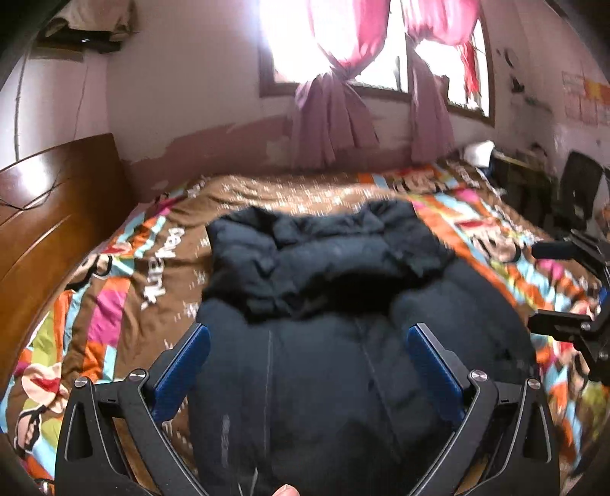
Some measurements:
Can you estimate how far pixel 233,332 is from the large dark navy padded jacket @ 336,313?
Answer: Roughly 0.149 m.
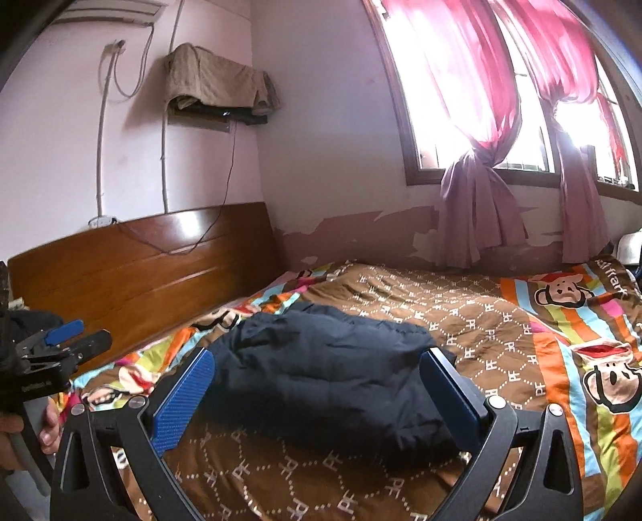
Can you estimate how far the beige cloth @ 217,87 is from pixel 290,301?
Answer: Roughly 1.132 m.
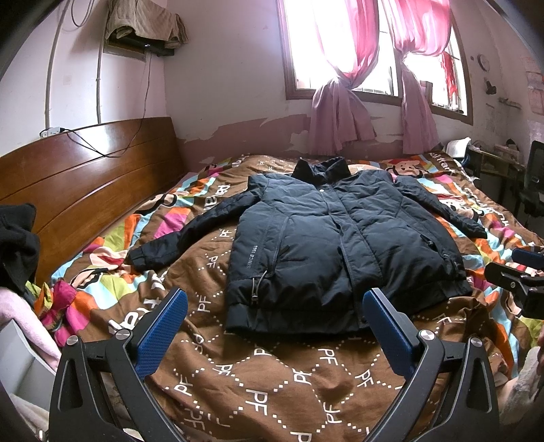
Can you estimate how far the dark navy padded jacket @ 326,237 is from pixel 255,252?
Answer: Roughly 0.148 m.
